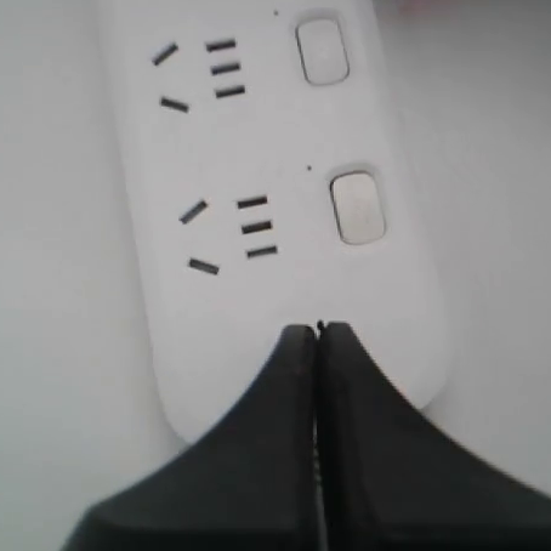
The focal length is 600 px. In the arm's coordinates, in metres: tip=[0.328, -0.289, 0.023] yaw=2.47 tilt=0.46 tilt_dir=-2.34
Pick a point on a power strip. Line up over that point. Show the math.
Power strip: pixel (274, 211)
Where the gripper would land: (310, 366)
Error right in the picture ~ -0.010 m
Error up in the picture ~ 0.040 m
Picture right, in the arm's axes = (cos(yaw), sin(yaw)) = (cos(2.47), sin(2.47)) = (-0.783, 0.622)
Picture up, in the arm's axes = (-sin(yaw), cos(yaw)) = (-0.622, -0.783)
Move = error right * picture right + error up * picture up = -0.010 * (-0.783, 0.622) + 0.040 * (-0.622, -0.783) = (-0.017, -0.038) m
Goal = tip + move = (0.328, -0.289) + (-0.017, -0.038) = (0.311, -0.327) m
Distance to move = sqrt((-0.017)**2 + (-0.038)**2) = 0.042 m
Lined up already (within 0.02 m)? 0.042 >= 0.02, so no
